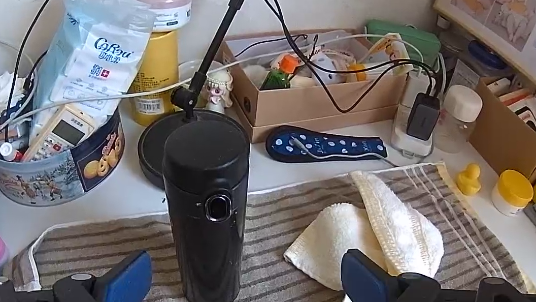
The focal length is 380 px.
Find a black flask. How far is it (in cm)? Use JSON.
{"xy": [206, 152], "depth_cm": 25.5}
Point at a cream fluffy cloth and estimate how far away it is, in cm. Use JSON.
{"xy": [390, 233], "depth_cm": 40.6}
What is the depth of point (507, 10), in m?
0.557
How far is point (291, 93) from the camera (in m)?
0.543
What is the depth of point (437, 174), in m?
0.561
